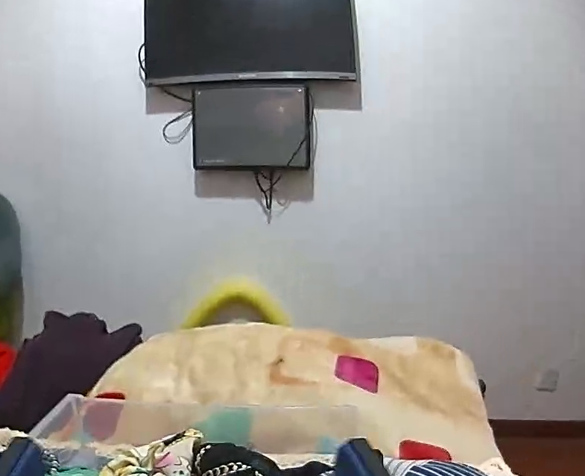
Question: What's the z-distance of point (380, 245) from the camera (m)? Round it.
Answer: 1.6

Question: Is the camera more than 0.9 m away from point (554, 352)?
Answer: Yes.

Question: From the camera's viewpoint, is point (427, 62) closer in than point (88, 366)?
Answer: No.

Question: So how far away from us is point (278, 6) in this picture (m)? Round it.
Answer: 1.5

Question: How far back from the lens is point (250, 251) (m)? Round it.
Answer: 1.7

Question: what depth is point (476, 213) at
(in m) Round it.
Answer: 1.6

